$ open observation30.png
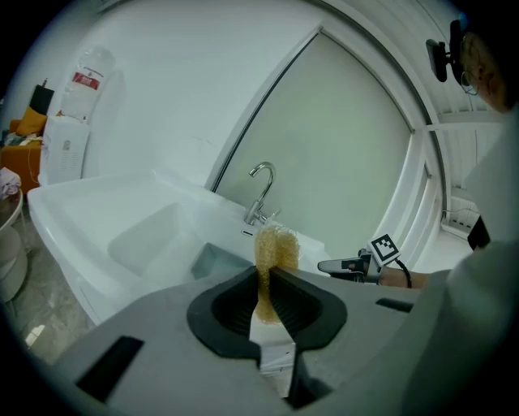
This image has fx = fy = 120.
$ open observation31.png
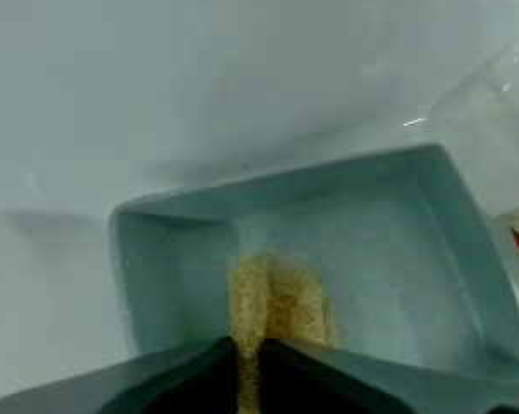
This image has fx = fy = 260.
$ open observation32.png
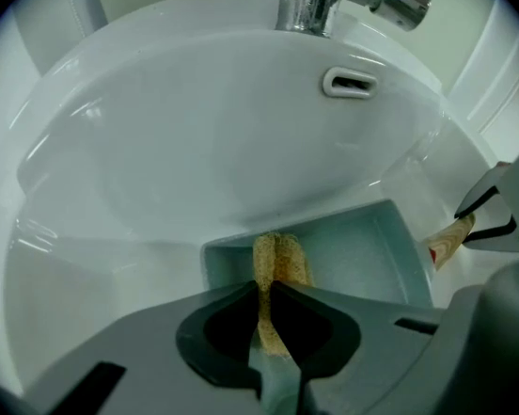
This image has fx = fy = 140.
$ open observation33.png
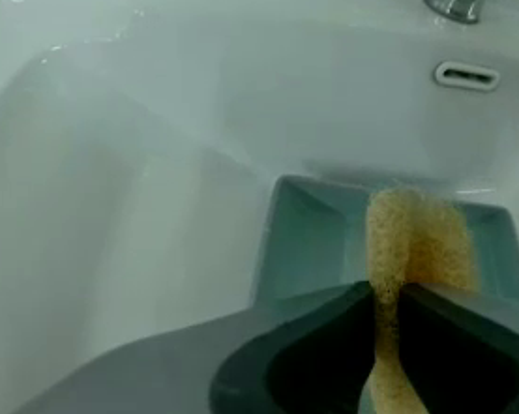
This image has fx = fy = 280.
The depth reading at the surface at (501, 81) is 13.6 centimetres.
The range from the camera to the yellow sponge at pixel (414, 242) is 9.9 centimetres.
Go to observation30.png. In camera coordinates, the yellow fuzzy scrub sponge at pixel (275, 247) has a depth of 10.9 centimetres.
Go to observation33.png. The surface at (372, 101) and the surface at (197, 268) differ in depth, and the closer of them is the surface at (372, 101).
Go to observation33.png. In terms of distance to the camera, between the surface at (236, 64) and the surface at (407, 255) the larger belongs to the surface at (236, 64).
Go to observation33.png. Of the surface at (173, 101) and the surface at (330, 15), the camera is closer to the surface at (330, 15).
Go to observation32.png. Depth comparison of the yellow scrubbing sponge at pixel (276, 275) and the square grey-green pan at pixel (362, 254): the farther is the square grey-green pan.
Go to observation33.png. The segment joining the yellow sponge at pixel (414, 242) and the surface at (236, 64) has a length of 14.6 centimetres.
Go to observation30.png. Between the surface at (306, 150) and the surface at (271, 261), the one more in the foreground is the surface at (271, 261).
